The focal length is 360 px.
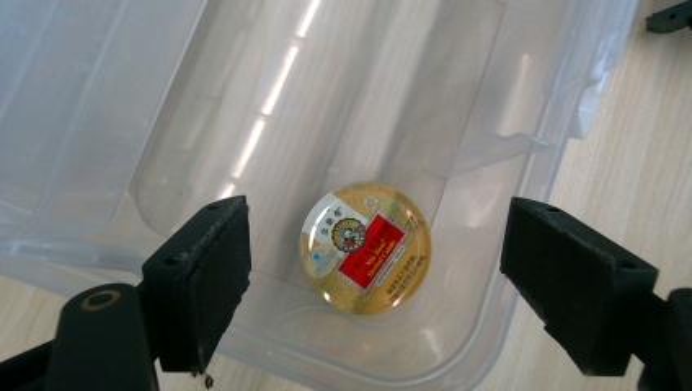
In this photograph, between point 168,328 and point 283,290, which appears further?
point 283,290

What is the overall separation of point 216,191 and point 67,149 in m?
0.094

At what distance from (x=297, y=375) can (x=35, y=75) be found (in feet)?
0.789

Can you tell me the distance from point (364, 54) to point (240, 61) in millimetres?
78

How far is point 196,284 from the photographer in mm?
69

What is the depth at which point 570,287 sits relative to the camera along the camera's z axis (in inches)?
2.99

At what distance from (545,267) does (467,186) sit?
0.140 m

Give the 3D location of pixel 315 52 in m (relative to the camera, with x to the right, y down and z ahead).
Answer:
(-0.019, -0.090, 0.222)

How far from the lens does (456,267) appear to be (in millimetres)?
214

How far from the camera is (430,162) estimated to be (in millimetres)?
219

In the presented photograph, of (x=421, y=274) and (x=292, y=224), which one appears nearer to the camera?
(x=421, y=274)

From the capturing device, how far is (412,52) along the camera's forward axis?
0.735 feet

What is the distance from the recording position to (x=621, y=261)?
2.61 inches

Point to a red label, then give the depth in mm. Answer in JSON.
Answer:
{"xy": [366, 246], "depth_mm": 188}

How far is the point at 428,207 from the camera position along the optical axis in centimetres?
21.7

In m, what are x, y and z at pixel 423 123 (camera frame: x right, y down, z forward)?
(0.048, -0.046, 0.221)

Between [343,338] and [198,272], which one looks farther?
[343,338]

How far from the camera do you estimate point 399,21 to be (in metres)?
0.225
